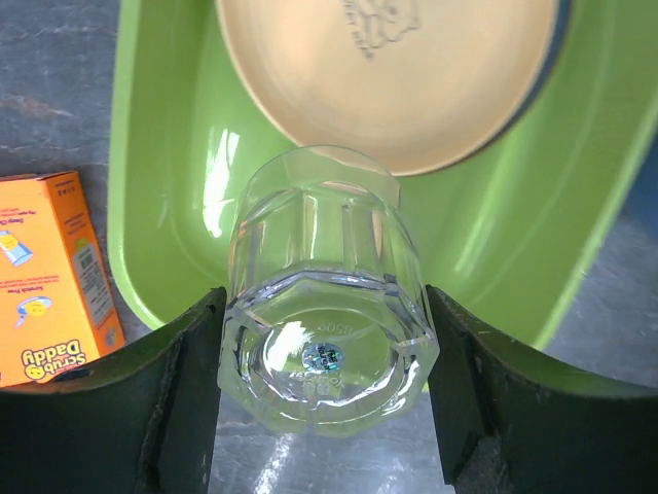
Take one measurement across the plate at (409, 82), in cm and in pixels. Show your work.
Physical span ~ 18.0 cm
Opposite edges: (247, 87), (537, 87)
Span in the image = 537 - 247 = 290 px
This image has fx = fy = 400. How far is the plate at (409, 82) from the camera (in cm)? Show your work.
Distance = focal length * physical span / span in the image = 400 * 18.0 / 290 = 24.8 cm
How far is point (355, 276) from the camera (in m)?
0.11
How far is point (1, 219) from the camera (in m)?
0.23
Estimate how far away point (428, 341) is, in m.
0.12
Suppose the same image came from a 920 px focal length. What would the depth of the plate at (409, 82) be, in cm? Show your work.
Distance = focal length * physical span / span in the image = 920 * 18.0 / 290 = 57.1 cm
